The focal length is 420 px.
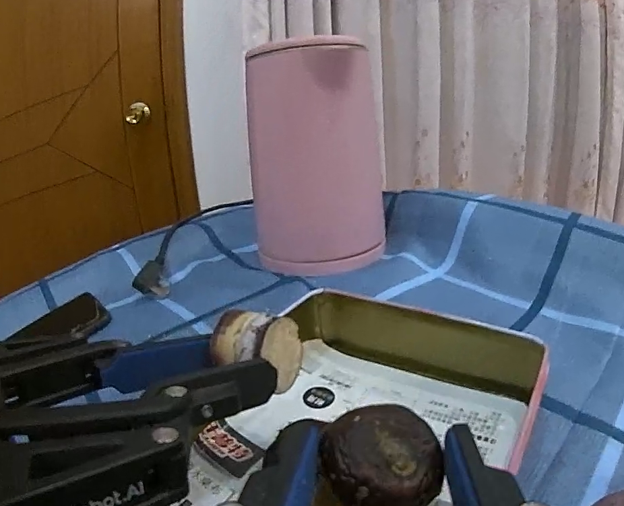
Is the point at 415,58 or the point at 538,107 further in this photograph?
the point at 538,107

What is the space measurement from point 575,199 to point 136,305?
1332 mm

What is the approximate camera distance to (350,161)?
0.377 metres

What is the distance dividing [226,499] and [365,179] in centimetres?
30.8

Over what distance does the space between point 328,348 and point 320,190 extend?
0.530 ft

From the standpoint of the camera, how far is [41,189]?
91.7 cm

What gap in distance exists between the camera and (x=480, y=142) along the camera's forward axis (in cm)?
113.5

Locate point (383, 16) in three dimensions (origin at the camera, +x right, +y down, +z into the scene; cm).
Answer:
(15.7, -63.5, 95.1)

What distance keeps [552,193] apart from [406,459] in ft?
4.611

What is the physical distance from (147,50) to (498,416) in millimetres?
1112

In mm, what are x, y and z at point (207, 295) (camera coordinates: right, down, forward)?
(-99, 37, 380)

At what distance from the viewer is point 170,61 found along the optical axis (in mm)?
962

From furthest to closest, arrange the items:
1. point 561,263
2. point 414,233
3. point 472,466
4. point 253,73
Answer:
point 414,233 → point 253,73 → point 561,263 → point 472,466

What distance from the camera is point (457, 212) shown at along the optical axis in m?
0.408

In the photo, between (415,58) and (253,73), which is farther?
(415,58)

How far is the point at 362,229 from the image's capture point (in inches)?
15.83

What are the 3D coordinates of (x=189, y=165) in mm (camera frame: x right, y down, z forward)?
(-331, -242, 1068)

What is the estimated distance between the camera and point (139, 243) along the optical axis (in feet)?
1.531

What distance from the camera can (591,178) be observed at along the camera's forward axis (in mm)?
1130

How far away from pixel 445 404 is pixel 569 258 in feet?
0.673

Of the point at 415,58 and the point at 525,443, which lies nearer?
the point at 525,443

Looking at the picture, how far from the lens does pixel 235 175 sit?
1.111 m

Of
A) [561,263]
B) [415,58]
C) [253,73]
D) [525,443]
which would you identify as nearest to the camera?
[525,443]
